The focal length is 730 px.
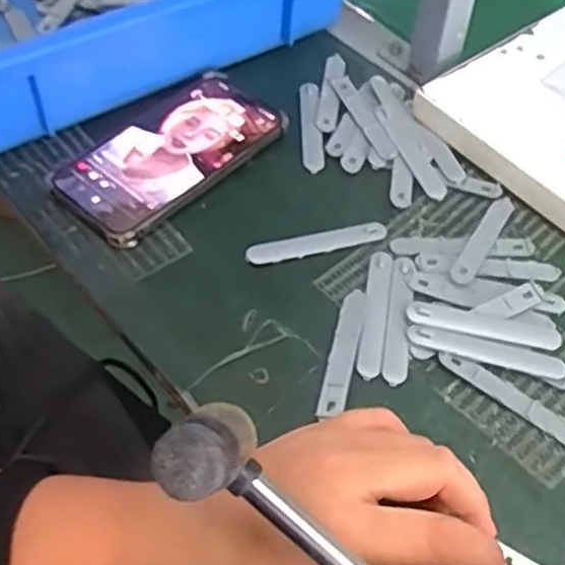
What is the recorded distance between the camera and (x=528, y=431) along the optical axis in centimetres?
40.7

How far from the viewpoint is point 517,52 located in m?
0.571

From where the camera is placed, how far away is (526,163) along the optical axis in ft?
1.661

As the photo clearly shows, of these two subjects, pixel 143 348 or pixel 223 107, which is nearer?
pixel 143 348

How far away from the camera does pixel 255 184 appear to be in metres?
0.520

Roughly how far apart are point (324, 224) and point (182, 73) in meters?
0.176

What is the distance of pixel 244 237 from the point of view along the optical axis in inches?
19.17

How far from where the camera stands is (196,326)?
1.462 ft

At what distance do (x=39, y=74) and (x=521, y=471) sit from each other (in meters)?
0.376

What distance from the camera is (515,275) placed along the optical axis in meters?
0.473

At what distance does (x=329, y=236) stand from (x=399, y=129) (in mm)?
117

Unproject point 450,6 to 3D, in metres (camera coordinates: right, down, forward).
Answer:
(0.124, -0.202, 0.540)

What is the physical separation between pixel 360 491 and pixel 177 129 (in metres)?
0.316

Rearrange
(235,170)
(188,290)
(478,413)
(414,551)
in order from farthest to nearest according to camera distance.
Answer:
(235,170) → (188,290) → (478,413) → (414,551)

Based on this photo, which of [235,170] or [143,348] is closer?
[143,348]

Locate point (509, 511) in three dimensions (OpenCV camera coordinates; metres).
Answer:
(0.122, 0.123, 0.380)

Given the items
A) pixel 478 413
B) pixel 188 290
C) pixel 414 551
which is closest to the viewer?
pixel 414 551

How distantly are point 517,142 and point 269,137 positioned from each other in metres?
0.177

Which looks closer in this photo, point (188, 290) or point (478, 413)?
point (478, 413)

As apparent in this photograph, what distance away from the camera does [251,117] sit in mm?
545

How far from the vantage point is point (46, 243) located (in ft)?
1.602

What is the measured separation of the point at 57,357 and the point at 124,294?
62 mm

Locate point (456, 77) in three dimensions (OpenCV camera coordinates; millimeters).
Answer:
(132, -154, 552)
